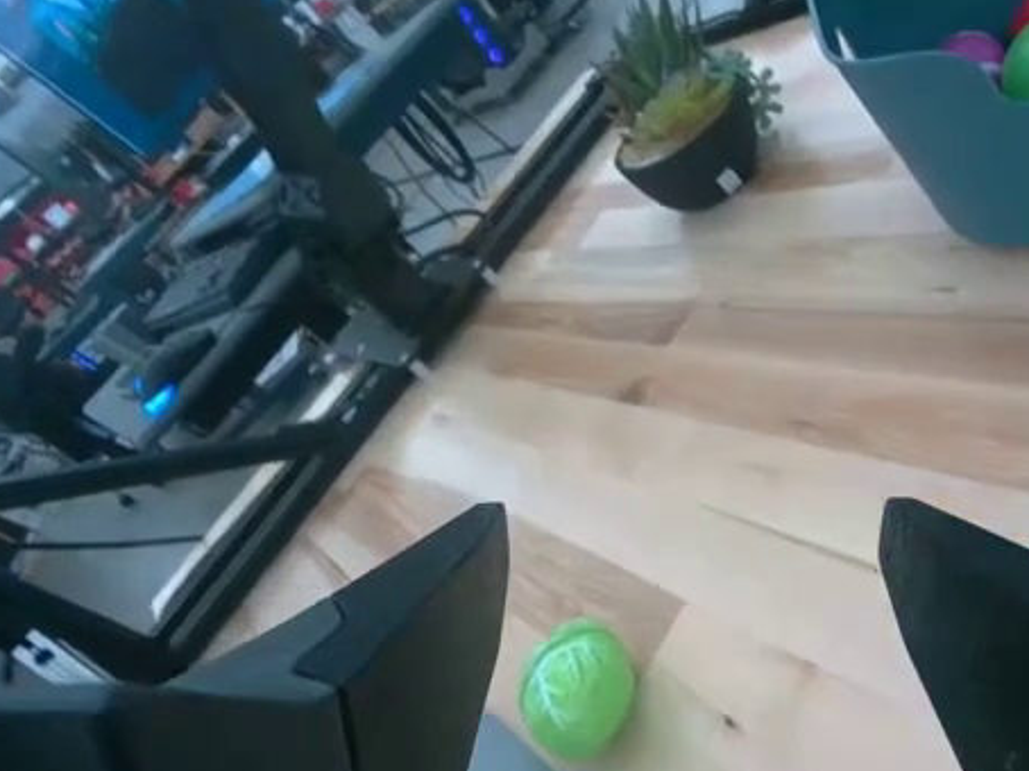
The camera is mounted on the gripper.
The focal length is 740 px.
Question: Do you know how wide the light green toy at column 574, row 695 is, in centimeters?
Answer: Around 4.5cm.

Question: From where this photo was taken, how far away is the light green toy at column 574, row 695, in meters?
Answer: Around 0.280m.

